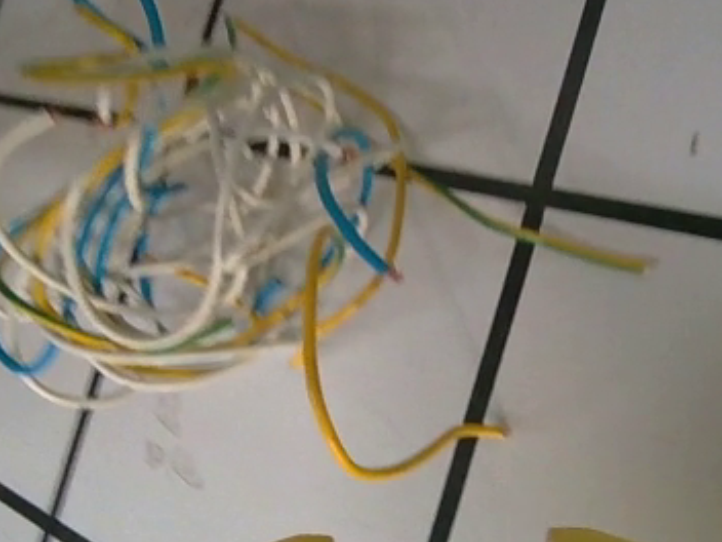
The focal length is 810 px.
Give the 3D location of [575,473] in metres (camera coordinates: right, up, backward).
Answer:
(0.035, -0.033, -0.131)

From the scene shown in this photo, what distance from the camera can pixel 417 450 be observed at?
14.9 centimetres

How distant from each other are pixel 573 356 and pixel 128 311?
0.10 meters

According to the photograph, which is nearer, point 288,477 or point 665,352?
point 665,352

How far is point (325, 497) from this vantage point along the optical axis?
0.16 m

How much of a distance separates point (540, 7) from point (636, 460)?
0.281 ft

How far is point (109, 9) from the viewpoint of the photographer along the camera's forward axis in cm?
23.0

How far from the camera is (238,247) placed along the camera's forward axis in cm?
17.6

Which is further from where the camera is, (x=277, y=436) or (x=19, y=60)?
(x=19, y=60)

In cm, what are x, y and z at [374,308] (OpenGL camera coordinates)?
(0.3, -0.7, -16.0)

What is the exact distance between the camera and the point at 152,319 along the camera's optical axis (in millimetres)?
191

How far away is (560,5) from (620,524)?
0.09m

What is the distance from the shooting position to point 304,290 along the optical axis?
15.9 centimetres

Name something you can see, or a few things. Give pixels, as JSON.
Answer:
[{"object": "cables", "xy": [175, 247]}]

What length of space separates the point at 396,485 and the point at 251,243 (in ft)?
0.20

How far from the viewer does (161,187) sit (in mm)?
199

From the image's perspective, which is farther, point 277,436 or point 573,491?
point 277,436

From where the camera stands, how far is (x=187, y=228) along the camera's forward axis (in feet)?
0.64
